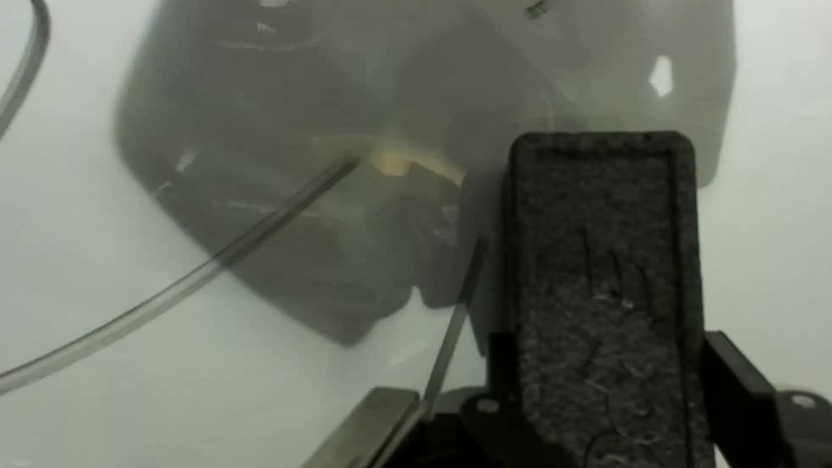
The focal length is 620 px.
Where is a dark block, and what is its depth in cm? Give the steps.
Pixel: (604, 280)
Edge pixels: (511, 328), (701, 314)
Apparent size = √((701 - 511)² + (328 - 314)²) = 191 px
True size ≈ 4.8 cm
Distance = focal length × true size / apparent size = 620 × 4.8 / 191 = 15.6 cm
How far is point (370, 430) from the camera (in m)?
0.112
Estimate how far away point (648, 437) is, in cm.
15.2
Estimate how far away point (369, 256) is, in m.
0.188
